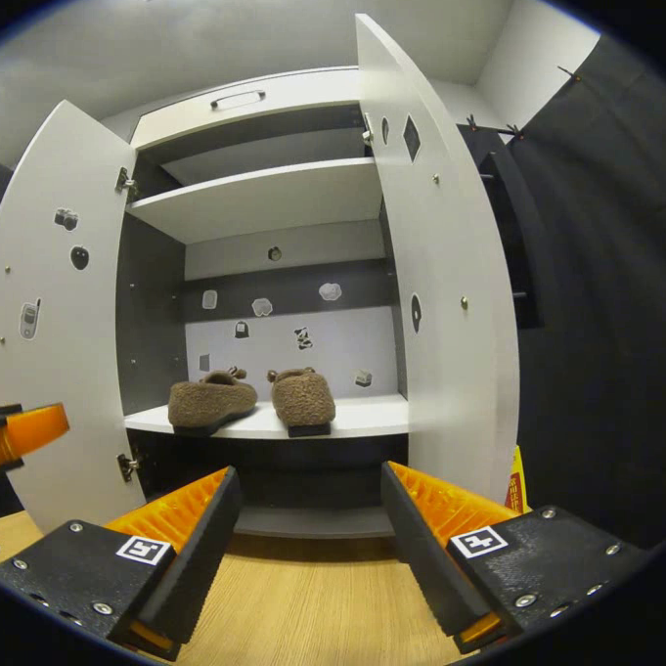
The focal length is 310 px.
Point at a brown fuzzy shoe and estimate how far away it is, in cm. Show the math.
Pixel: (304, 403)
Endpoints: (274, 405), (333, 399)
Span in the image = √((333 − 274)² + (405 − 399)²) = 59 px
Real span ≈ 7.6 cm
Depth = focal length × real span / span in the image = 310 × 7.6 / 59 = 39.9 cm
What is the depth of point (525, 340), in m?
0.709
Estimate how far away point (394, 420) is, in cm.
42.0
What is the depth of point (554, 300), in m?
0.695
